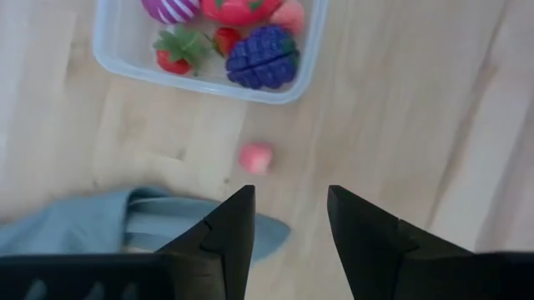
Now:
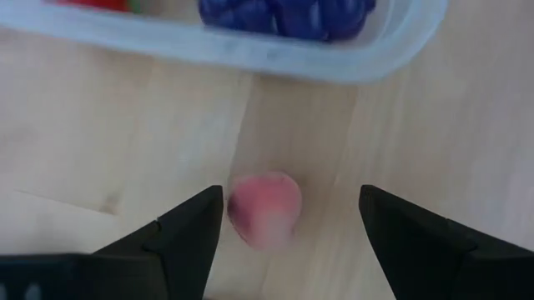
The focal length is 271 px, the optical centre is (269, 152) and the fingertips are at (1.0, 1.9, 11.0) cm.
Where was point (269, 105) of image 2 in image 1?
[256, 112]
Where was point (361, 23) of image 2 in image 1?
[293, 76]
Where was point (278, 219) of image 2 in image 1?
[262, 162]
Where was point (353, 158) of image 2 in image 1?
[297, 135]
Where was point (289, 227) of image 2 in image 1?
[266, 165]
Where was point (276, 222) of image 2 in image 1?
[261, 163]
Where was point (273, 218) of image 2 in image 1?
[259, 162]
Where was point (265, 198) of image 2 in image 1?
[252, 154]
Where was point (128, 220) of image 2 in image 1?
[189, 164]
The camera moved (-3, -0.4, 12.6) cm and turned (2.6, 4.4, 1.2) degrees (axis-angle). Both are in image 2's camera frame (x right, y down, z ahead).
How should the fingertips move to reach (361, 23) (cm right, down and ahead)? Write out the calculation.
Match in image 1: (293, 76)
Lens distortion: small
Without the rotation = (293, 76) rotated by (-2.6, -4.4, -1.2) degrees = (271, 89)
Shift in x = 271 - 361 = -90 px
Pixels from centre = 271 - 269 = 2 px
Depth = (focal length * move right - pixels from centre * move ahead) / shift = (271 * (-3) - 2 * 12.6) / (-90) = (-813 - 25.2) / (-90) = -838.2 / (-90) = 9.3 cm
Right of the camera = (x - centre x) * depth / focal length = (361 - 269) * 9.3 / 271 = 3.2 cm
Down from the camera = (y - centre y) * depth / focal length = (23 - 152) * 9.3 / 271 = -4.4 cm
From the fingertips = (right, down, depth) - fingertips = (3.2, -4.4, 9.3) - (1.0, 1.9, 11.0) = (2.2, -6.3, -1.7) cm
Is that point where the fingertips would close? no
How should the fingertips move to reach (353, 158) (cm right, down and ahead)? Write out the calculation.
Match in image 1: (297, 135)
Lens distortion: small
Without the rotation = (297, 135) rotated by (-2.6, -4.4, -1.2) degrees = (276, 147)
Shift in x = 276 - 353 = -77 px
Pixels from centre = 276 - 269 = 7 px
Depth = (focal length * move right - pixels from centre * move ahead) / shift = (271 * (-3) - 7 * 12.6) / (-77) = (-813 - 88.2) / (-77) = -901.2 / (-77) = 11.7 cm
Right of the camera = (x - centre x) * depth / focal length = (353 - 269) * 11.7 / 271 = 3.6 cm
Down from the camera = (y - centre y) * depth / focal length = (158 - 152) * 11.7 / 271 = 0.3 cm
From the fingertips = (right, down, depth) - fingertips = (3.6, 0.3, 11.7) - (1.0, 1.9, 11.0) = (2.6, -1.6, 0.7) cm
Is that point where the fingertips would close? maybe
